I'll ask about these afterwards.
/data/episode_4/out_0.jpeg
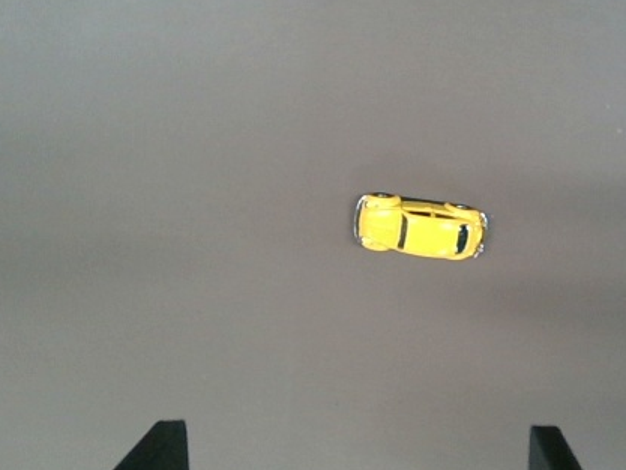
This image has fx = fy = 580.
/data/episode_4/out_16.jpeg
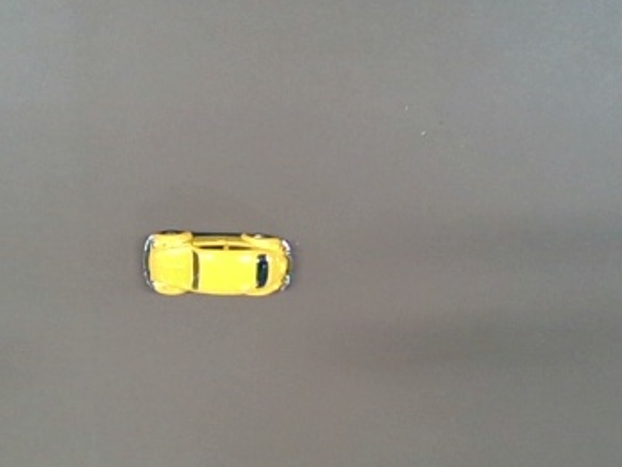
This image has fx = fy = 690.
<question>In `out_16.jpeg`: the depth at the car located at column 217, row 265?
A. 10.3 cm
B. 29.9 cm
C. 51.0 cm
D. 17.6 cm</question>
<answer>C</answer>
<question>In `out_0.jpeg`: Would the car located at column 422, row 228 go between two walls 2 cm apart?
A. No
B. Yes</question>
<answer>A</answer>
